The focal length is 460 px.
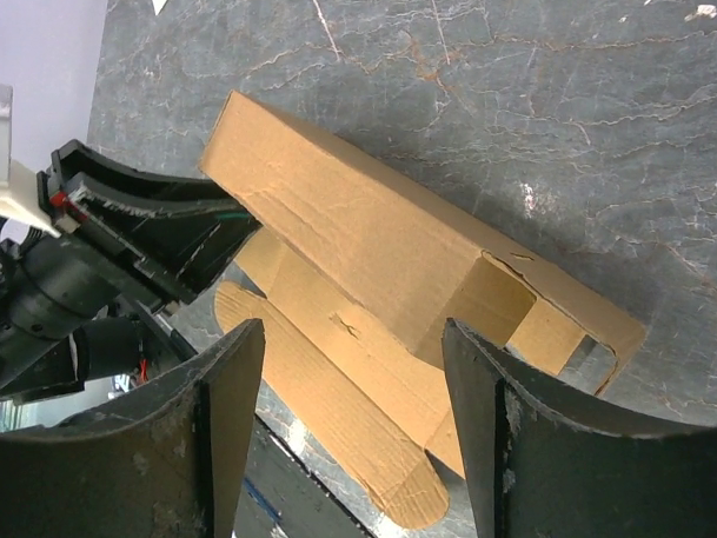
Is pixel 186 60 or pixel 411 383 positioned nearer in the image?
pixel 411 383

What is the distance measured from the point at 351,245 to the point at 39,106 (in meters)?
0.61

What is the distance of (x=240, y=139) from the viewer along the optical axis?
0.25 metres

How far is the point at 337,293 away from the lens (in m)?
0.33

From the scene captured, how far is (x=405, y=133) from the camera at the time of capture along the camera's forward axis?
293 mm

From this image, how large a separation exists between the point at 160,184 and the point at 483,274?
225 mm

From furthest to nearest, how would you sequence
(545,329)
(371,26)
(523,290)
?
1. (371,26)
2. (545,329)
3. (523,290)

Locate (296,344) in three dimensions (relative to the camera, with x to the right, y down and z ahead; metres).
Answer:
(-0.048, 0.058, 0.353)

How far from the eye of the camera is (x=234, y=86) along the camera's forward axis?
0.40 metres

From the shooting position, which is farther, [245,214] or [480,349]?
[245,214]

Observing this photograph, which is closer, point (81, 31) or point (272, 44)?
point (272, 44)

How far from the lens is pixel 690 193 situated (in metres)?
0.20

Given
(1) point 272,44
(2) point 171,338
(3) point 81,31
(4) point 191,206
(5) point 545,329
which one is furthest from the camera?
(3) point 81,31

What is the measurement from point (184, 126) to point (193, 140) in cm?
2.3

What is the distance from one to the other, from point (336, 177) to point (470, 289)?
8.0cm

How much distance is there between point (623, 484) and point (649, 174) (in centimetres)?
20.3

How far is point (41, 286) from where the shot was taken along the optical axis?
0.850 ft

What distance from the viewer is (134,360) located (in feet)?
1.58

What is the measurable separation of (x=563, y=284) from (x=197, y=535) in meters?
0.17

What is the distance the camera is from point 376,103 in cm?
30.6

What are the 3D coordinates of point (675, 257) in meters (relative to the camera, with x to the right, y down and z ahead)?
(0.144, -0.005, 0.207)

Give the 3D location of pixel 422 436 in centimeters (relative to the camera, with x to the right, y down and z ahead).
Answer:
(4.0, 10.6, 29.0)

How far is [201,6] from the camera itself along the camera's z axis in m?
0.43
